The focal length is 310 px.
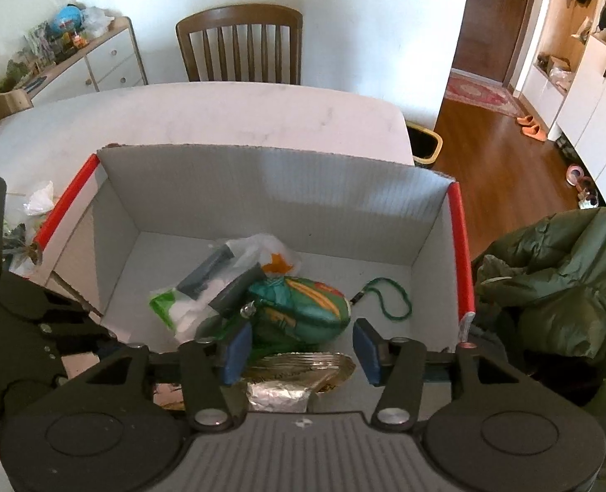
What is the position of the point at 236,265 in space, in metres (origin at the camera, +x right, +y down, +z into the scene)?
(-0.047, 0.014, 0.213)

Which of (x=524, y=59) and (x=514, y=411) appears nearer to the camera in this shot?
(x=514, y=411)

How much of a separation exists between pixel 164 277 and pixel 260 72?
1.00 meters

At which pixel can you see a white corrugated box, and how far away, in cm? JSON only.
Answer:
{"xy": [264, 182], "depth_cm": 21.8}

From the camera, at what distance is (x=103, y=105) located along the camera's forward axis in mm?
473

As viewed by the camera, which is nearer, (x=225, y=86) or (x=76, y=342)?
(x=76, y=342)

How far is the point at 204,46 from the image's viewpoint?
3.008 feet

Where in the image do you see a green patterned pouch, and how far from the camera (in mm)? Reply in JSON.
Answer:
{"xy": [302, 311], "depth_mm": 184}

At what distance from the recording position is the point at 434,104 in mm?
1085

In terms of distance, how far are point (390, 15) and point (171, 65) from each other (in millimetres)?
909

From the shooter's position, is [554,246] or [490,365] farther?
[554,246]

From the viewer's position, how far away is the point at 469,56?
2038mm

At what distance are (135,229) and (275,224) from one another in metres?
0.15

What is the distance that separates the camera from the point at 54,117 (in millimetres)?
485

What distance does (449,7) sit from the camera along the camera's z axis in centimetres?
73.5

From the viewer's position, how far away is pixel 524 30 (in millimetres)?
1613

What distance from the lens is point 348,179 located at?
0.664 feet

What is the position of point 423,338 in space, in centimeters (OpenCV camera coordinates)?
(8.2, 6.3, 19.5)

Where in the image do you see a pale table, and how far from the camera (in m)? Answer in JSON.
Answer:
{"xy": [181, 112], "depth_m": 0.425}

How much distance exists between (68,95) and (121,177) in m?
0.92
